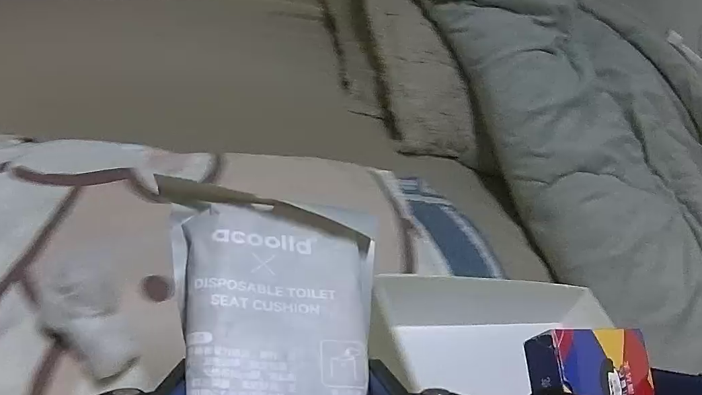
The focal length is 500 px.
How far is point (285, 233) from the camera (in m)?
0.154
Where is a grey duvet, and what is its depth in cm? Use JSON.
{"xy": [586, 114], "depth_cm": 54.9}
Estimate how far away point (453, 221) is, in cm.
50.9
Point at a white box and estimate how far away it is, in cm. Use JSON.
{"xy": [472, 322], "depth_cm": 39.9}
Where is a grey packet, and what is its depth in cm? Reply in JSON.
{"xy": [276, 336], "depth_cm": 13.6}
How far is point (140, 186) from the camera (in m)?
0.414
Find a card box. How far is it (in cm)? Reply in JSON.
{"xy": [593, 366], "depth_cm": 18.0}
